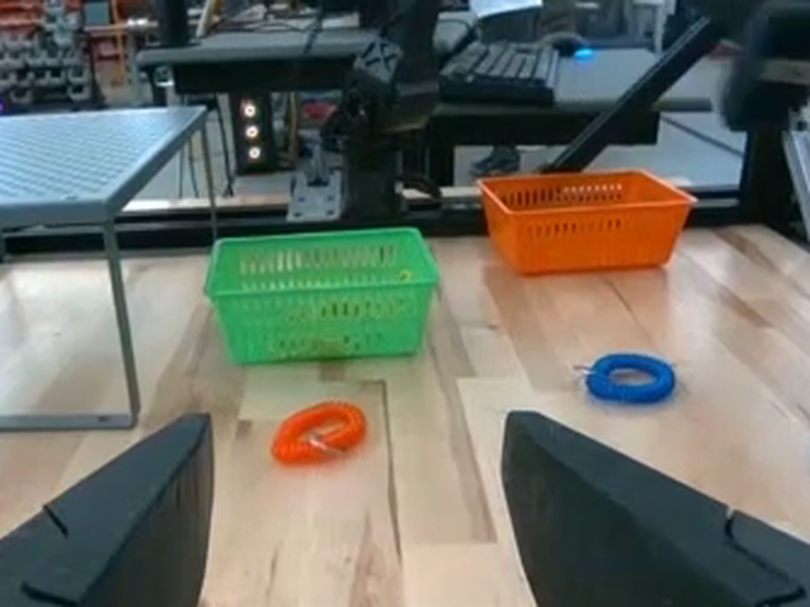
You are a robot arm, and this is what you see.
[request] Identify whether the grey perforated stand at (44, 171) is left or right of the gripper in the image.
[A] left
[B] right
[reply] [A]
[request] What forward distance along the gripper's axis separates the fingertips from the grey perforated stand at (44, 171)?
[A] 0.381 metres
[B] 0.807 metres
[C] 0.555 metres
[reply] [A]
